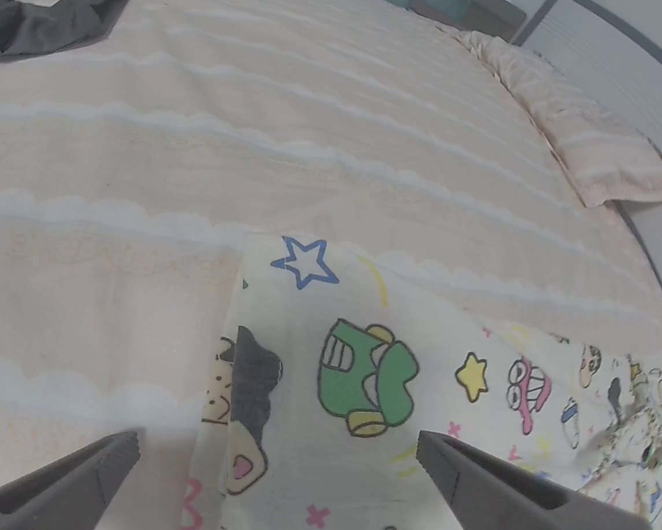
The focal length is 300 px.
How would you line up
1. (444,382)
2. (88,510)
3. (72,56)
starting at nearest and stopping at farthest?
1. (88,510)
2. (444,382)
3. (72,56)

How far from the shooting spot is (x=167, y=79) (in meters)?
0.173

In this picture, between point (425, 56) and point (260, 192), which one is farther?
point (425, 56)

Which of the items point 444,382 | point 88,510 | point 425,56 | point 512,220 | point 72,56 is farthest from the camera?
point 425,56

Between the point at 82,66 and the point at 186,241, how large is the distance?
18.4cm

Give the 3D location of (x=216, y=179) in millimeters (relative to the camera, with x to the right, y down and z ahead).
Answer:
(-58, -45, 145)

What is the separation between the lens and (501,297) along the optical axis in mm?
201

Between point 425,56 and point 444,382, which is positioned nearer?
point 444,382

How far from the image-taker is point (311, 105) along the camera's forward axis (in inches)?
8.65

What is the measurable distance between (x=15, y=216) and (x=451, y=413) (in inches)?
8.76

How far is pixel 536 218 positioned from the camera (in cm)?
30.5

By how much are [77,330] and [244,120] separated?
156 millimetres

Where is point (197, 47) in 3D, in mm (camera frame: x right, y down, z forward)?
(-106, -191, 210)

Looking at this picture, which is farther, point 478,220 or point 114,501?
point 478,220

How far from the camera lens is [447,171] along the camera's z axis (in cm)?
25.5

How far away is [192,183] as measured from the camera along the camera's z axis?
137mm

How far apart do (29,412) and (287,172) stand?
167mm

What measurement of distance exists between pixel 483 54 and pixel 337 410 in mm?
972

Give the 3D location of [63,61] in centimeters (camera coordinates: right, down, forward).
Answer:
(-19.3, -16.5, 14.7)

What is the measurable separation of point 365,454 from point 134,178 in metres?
0.163

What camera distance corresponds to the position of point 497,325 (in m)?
0.177

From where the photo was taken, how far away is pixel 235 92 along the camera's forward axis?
0.630ft

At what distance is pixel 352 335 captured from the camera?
0.125m
